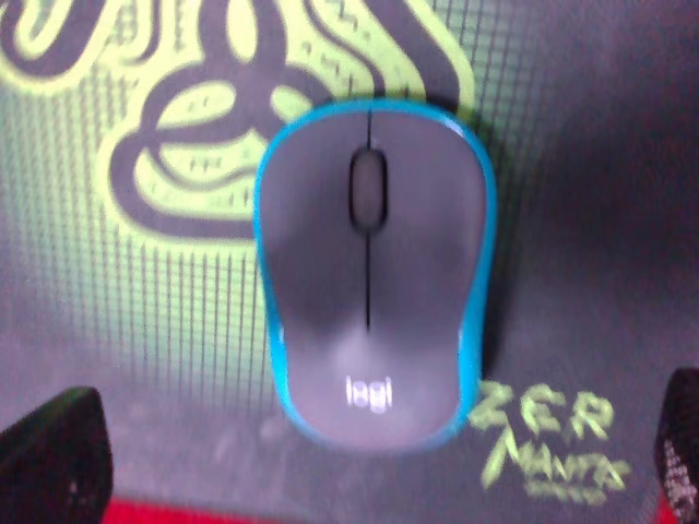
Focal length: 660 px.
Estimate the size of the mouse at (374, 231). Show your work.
Actual span ~ 8.7 cm
Edges: (374, 99), (374, 451)
Span in the image = 451 - 99 = 352 px
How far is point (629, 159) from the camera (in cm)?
16.6
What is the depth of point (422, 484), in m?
0.210
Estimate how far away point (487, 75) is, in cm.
16.2
